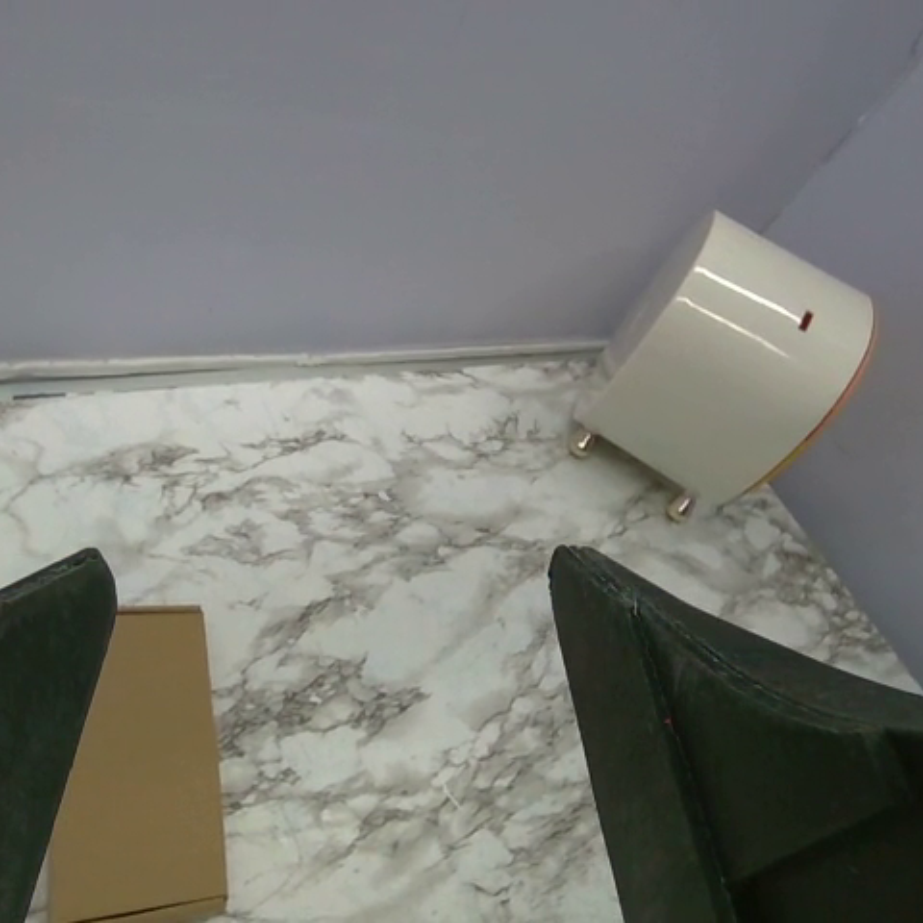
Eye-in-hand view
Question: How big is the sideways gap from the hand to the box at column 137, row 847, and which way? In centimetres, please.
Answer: left 11.9cm

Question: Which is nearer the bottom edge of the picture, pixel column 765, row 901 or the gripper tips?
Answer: pixel column 765, row 901

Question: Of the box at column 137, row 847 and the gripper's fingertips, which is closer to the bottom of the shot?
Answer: the box at column 137, row 847

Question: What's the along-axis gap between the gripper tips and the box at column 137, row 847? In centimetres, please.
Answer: 2.5cm

